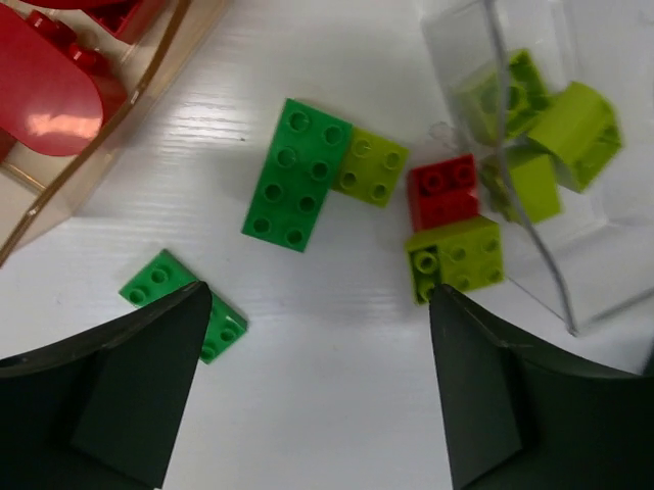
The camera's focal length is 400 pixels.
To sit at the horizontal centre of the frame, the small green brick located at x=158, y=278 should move right.
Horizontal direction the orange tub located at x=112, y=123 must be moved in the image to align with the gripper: right.
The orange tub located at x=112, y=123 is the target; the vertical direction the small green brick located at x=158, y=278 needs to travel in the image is up.
